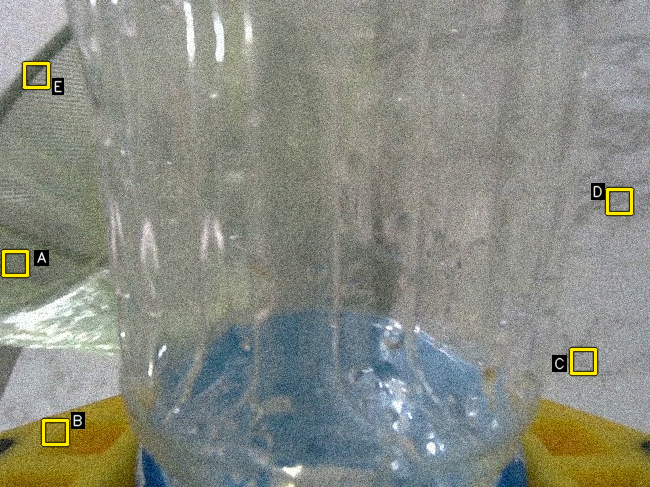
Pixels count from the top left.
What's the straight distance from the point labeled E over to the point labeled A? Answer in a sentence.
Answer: The vector from the point labeled E to the point labeled A has a length of 14.8 centimetres.
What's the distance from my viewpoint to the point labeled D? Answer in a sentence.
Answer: The z-distance from the camera to the point labeled D is 34.5 centimetres.
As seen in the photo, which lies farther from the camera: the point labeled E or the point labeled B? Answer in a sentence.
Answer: Comparing how far the point labeled E and the point labeled B are from the camera, the farther is the point labeled E.
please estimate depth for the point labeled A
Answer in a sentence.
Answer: The distance between the lens and the point labeled A is 26.5 centimetres.
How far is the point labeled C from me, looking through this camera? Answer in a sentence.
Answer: From the lens, the point labeled C is about 30.7 centimetres away.
